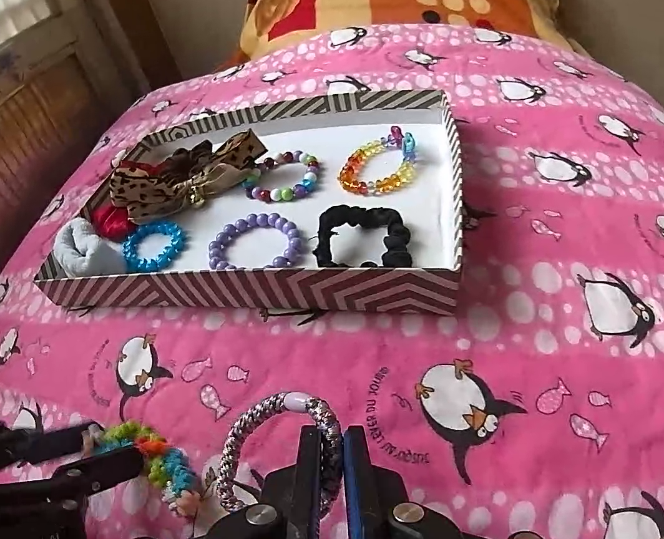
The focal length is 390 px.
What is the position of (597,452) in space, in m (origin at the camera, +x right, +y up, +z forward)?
(0.124, -0.077, 0.130)

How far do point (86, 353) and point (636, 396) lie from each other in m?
0.35

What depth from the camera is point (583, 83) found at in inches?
13.52

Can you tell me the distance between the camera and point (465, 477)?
5.47 inches

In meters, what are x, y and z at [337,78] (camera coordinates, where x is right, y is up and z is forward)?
(0.008, 0.228, 0.417)

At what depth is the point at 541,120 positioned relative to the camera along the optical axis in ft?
1.04

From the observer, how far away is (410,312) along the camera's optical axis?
0.20m

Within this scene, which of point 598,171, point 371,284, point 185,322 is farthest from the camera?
point 598,171

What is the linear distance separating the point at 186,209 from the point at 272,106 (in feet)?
0.44

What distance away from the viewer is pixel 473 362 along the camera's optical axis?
17.7 cm

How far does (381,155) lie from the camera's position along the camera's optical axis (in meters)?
0.31

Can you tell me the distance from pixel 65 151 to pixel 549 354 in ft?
2.59

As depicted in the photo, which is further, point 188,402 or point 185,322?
point 185,322

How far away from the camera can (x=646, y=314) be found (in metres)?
0.17

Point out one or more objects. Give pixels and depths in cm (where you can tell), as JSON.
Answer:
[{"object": "grey braided bracelet", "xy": [258, 447]}, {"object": "bed", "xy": [570, 304], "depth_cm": 18.8}, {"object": "striped box", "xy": [258, 291], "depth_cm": 20.8}]

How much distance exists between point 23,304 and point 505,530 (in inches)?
16.99

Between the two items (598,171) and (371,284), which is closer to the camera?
(371,284)

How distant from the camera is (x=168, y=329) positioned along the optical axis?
0.23 meters
